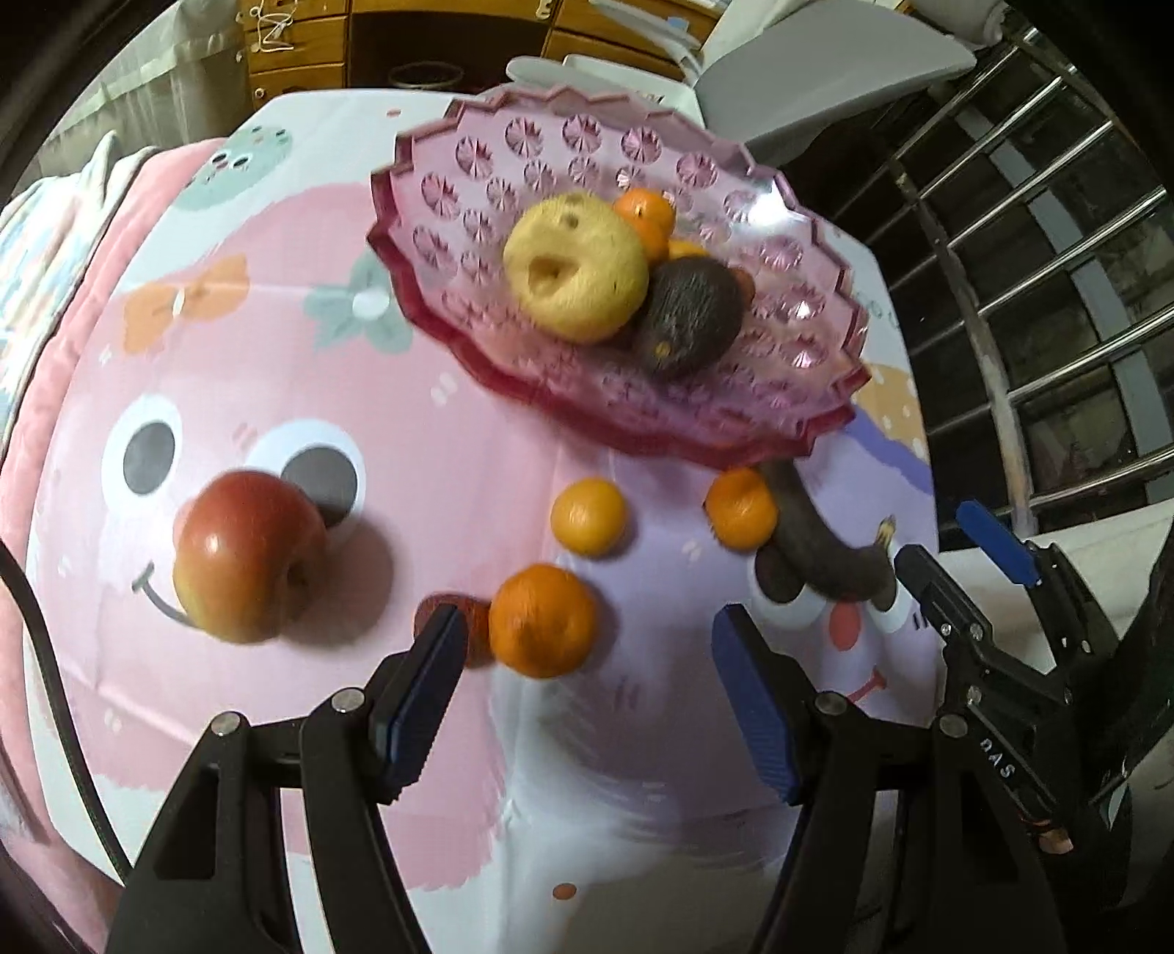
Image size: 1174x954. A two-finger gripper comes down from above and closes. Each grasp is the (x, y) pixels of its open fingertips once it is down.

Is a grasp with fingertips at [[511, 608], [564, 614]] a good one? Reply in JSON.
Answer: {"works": false, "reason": "too_narrow"}

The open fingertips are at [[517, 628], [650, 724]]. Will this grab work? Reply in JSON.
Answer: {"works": false, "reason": "finger_hits_object"}

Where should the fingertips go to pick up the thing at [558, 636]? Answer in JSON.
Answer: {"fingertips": [[444, 616], [623, 623]]}

